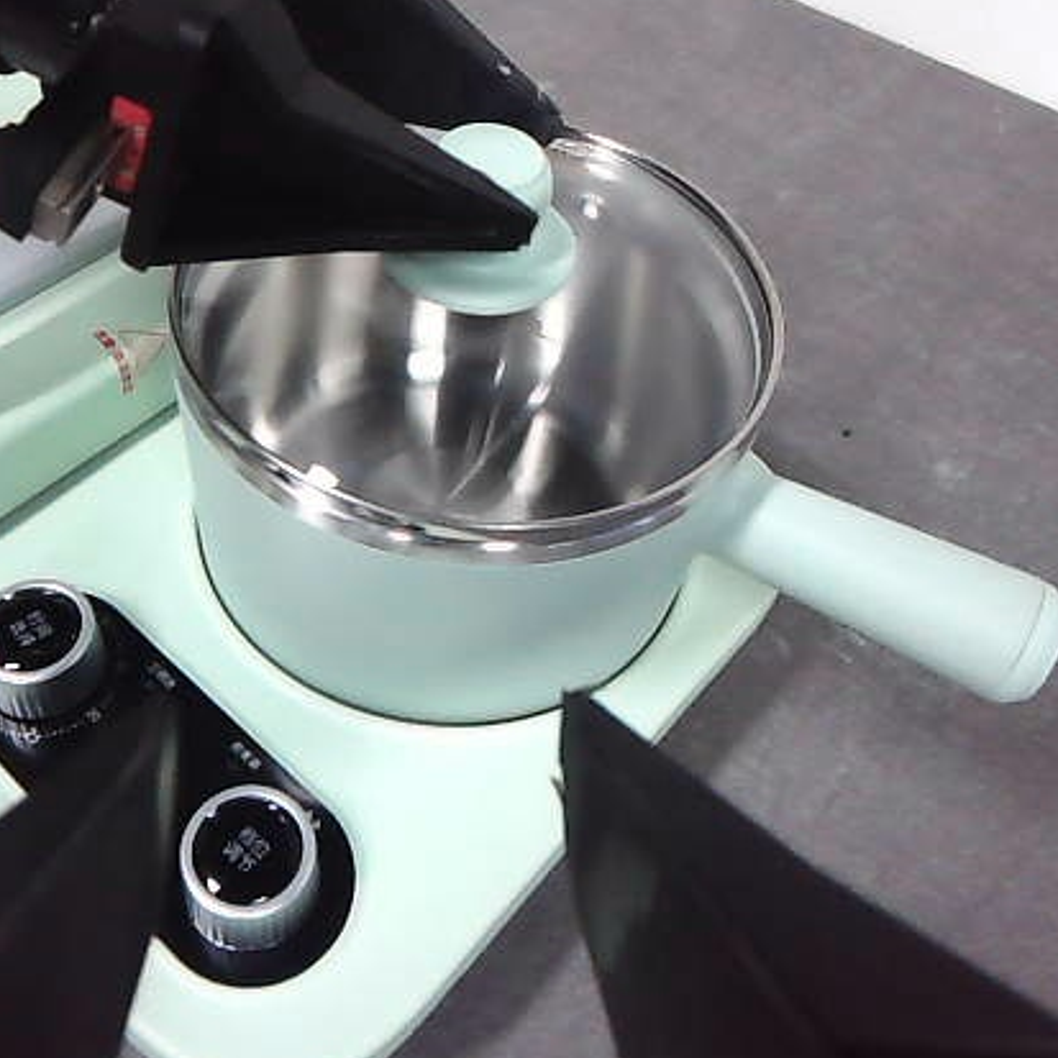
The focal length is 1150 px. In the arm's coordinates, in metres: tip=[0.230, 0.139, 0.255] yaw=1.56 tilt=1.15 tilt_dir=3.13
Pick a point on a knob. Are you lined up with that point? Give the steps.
Knob: at (249, 859)
Going straight down, the gripper lands: below the picture
Offset right in the picture ~ -0.026 m
Offset up in the picture ~ 0.061 m
Picture right, in the arm's axes = (cos(yaw), sin(yaw)) = (cos(1.56), sin(1.56)) = (0.011, 1.000)
Picture up, in the arm's axes = (-sin(yaw), cos(yaw)) = (-1.000, 0.011)
Move = offset right * picture right + offset up * picture up = -0.026 * (0.011, 1.000) + 0.061 * (-1.000, 0.011) = (-0.061, -0.025) m
Target = tip + move = (0.230, 0.139) + (-0.061, -0.025) = (0.169, 0.114) m
Distance to move = sqrt((-0.061)**2 + (-0.025)**2) = 0.066 m
Lined up (within 0.02 m)? 0.066 >= 0.02, so no
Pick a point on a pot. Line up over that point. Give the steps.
Pot: at (390, 582)
Going straight down, the gripper lands: below the picture
Offset right in the picture ~ 0.007 m
Offset up in the picture ~ 0.107 m
Picture right, in the arm's axes = (cos(yaw), sin(yaw)) = (cos(1.56), sin(1.56)) = (0.011, 1.000)
Picture up, in the arm's axes = (-sin(yaw), cos(yaw)) = (-1.000, 0.011)
Move = offset right * picture right + offset up * picture up = 0.007 * (0.011, 1.000) + 0.107 * (-1.000, 0.011) = (-0.107, 0.008) m
Target = tip + move = (0.230, 0.139) + (-0.107, 0.008) = (0.123, 0.147) m
Distance to move = sqrt((-0.107)**2 + 0.008**2) = 0.107 m
Lined up already (within 0.02 m)? 0.107 >= 0.02, so no
